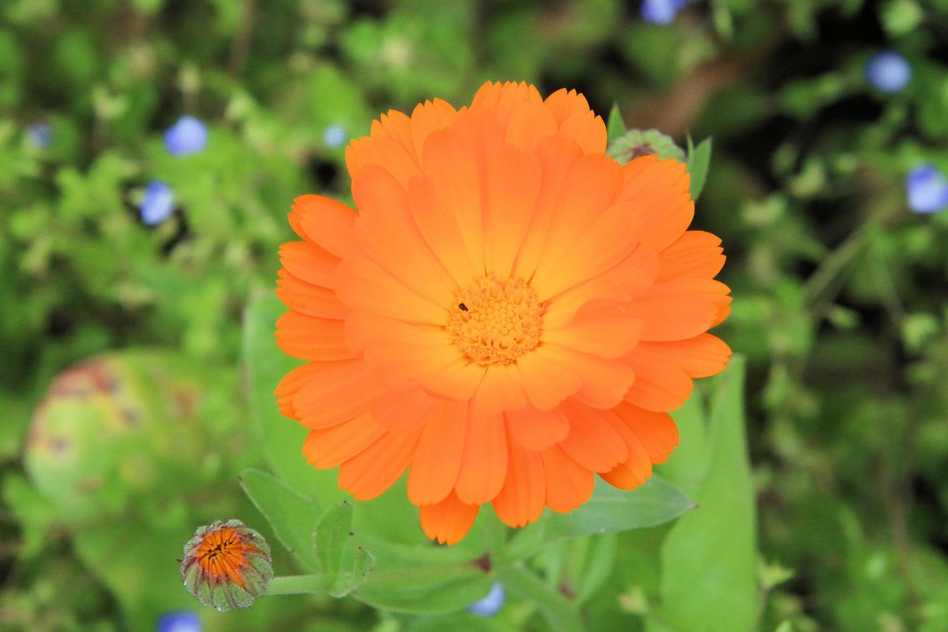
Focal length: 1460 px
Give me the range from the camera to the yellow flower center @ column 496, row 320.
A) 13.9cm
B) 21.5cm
B

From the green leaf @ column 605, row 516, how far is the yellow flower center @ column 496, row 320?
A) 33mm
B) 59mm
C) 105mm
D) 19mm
A

